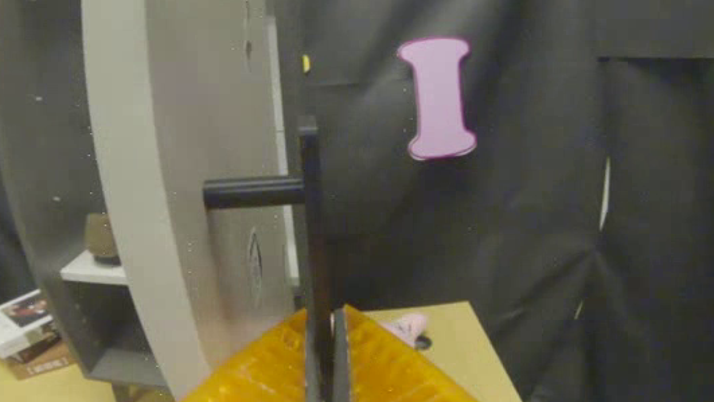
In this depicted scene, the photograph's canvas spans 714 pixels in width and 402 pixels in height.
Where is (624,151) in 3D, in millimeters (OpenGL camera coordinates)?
(298, 54, -423)

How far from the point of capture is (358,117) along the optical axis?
428 millimetres

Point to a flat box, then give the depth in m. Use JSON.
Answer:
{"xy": [16, 323], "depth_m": 0.340}

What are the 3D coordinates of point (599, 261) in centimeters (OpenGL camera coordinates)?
(30.5, -9.4, -49.3)

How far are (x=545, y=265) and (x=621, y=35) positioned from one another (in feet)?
1.047

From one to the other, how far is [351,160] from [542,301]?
33.4 cm

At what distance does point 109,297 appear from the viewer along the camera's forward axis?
311mm

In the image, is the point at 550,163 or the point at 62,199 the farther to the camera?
the point at 550,163

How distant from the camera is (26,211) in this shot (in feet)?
0.748

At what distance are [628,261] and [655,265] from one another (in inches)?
1.61

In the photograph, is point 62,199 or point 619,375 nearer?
point 62,199

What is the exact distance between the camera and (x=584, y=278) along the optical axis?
1.692 feet

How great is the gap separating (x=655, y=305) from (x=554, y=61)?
33.7cm

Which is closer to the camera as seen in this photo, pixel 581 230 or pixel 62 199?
pixel 62 199

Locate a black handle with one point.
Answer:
(252, 194)

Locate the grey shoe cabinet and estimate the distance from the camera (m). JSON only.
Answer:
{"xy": [36, 97], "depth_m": 0.230}

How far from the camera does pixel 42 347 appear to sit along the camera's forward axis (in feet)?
1.131

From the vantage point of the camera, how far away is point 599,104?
0.427m

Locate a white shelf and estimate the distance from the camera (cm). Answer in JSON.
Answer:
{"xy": [97, 273], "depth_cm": 26.2}

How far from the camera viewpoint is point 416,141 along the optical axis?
43.8 centimetres

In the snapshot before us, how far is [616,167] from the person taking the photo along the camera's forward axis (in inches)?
17.30
